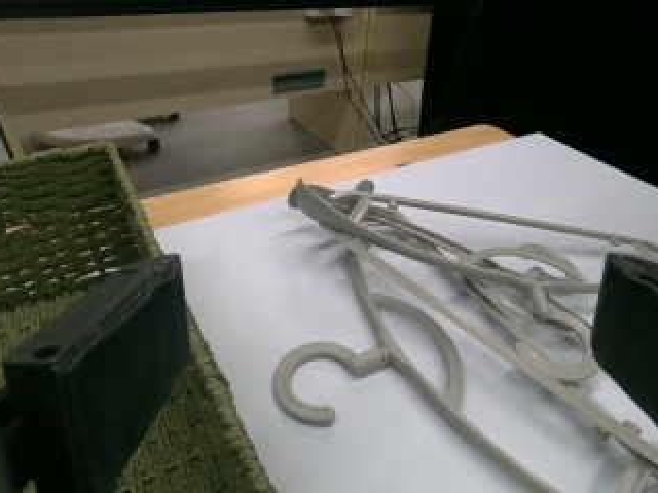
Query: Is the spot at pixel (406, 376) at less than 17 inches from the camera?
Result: Yes
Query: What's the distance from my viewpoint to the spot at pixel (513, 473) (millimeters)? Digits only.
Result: 260
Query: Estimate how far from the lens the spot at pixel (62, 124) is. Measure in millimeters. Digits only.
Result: 1283
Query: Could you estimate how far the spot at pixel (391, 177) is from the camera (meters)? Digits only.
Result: 0.553
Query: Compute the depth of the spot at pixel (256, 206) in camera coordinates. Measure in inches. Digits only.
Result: 18.9
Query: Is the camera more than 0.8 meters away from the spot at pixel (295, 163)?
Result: Yes
